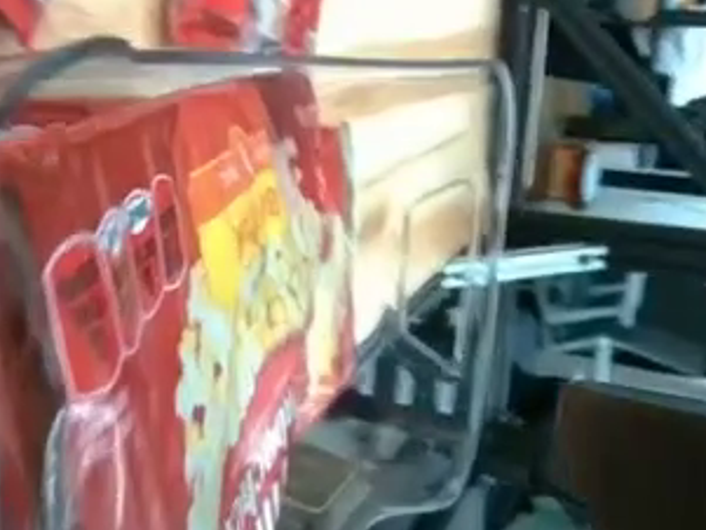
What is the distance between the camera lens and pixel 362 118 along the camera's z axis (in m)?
0.46

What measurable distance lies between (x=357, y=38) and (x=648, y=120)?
378 millimetres

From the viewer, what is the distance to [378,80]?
0.47m

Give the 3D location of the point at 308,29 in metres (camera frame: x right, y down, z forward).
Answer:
(-0.023, -0.116, 0.378)

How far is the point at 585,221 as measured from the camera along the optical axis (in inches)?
29.91

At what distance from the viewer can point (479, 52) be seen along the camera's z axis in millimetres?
661

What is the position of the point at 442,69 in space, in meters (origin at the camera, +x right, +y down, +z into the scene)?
(0.063, -0.143, 0.574)

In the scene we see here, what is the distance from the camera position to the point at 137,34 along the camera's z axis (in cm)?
27.0

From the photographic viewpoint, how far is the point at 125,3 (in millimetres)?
262

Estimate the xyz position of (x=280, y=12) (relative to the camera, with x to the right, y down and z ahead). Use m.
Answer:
(-0.034, -0.116, 0.351)

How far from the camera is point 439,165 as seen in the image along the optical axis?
608 millimetres

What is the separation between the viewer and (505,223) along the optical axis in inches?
30.29

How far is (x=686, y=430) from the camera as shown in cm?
8.7
